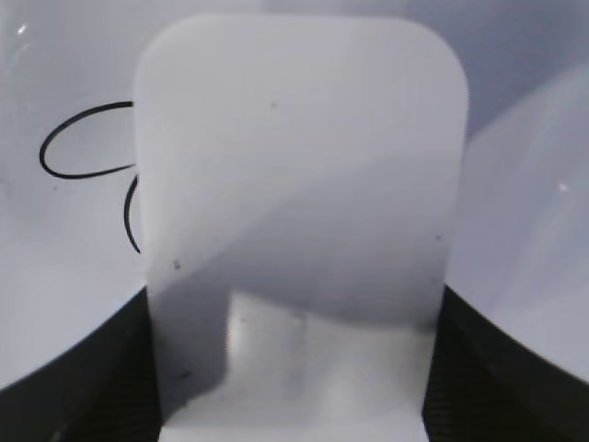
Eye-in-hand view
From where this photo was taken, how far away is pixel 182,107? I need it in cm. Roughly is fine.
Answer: 8 centimetres
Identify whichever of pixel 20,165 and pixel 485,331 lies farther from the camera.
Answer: pixel 20,165
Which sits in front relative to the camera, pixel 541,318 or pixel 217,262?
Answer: pixel 217,262
